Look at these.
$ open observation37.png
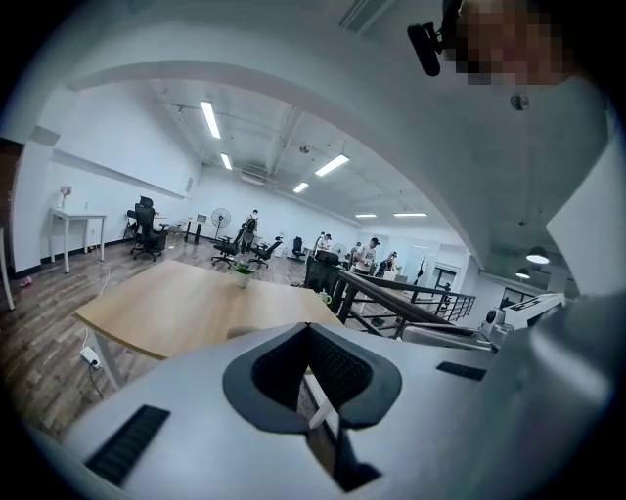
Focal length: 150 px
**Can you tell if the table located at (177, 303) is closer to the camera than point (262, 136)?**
Yes

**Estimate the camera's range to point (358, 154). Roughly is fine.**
~3.2 metres

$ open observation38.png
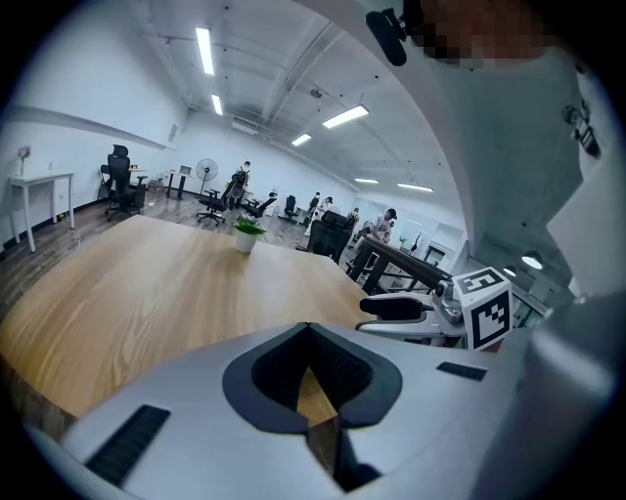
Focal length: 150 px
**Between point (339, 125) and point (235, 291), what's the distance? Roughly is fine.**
~4.8 metres

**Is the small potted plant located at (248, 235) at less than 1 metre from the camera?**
Yes

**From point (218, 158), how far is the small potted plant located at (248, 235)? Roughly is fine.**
~5.5 metres

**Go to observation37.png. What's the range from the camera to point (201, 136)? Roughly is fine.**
~3.0 metres

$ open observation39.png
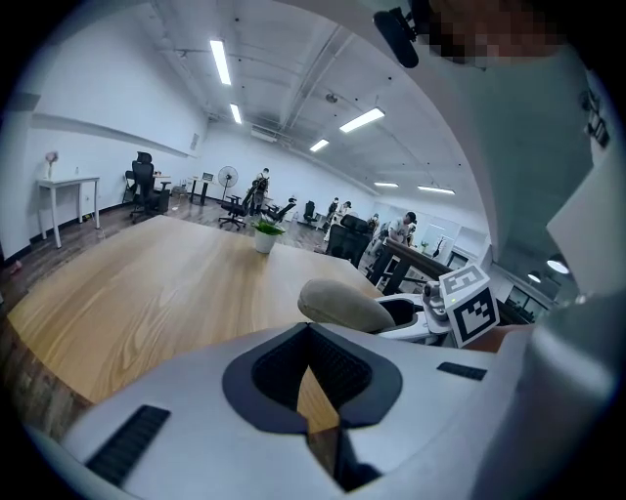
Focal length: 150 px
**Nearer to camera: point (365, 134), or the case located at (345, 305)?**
The case located at (345, 305)

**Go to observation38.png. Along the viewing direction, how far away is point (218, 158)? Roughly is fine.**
~4.1 metres

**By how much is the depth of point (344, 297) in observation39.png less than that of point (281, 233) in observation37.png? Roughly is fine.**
5.9 metres

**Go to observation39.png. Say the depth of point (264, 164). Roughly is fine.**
~4.8 metres

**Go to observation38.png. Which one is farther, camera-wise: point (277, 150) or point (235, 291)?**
Point (277, 150)

